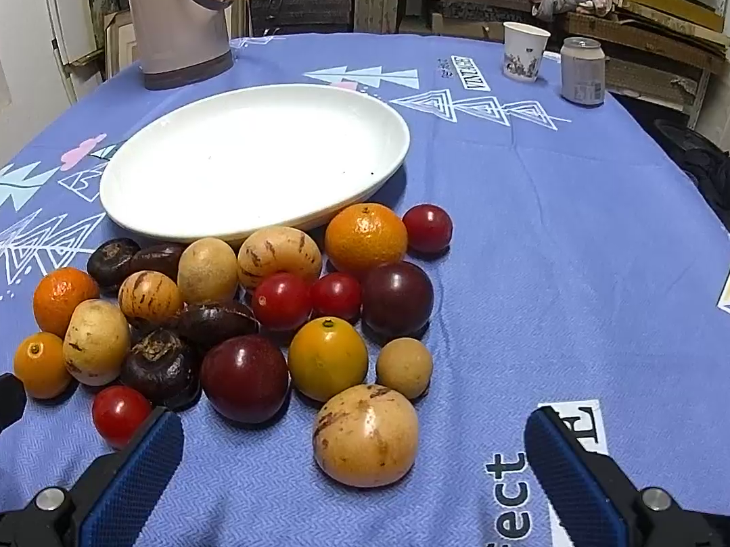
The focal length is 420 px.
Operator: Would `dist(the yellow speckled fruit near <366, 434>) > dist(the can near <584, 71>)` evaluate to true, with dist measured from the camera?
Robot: no
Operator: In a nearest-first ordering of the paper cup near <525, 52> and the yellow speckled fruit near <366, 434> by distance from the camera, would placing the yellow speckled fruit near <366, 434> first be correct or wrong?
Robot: correct
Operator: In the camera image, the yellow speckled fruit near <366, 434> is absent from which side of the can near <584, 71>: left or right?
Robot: right
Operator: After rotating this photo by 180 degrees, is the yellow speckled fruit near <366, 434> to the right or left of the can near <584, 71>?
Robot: right
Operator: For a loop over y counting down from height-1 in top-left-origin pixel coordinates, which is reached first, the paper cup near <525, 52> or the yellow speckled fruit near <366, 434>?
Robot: the yellow speckled fruit
